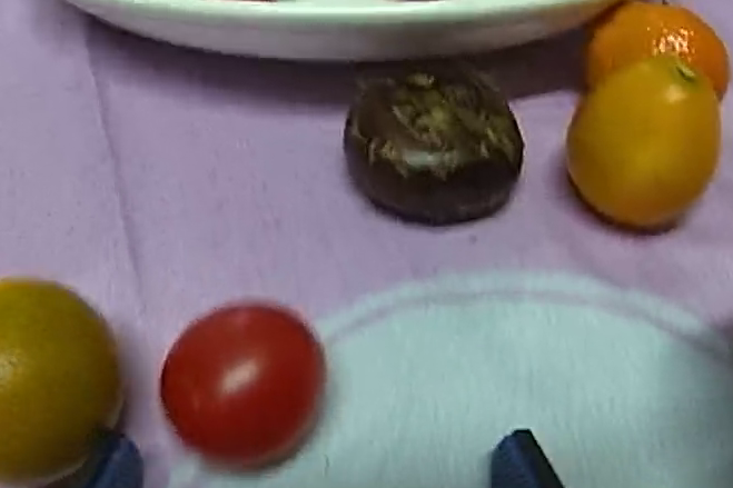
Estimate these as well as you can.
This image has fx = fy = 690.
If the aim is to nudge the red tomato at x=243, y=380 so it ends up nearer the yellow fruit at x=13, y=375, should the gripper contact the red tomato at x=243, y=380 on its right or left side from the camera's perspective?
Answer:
right
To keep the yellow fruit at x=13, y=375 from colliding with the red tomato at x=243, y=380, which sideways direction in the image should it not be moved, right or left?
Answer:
right
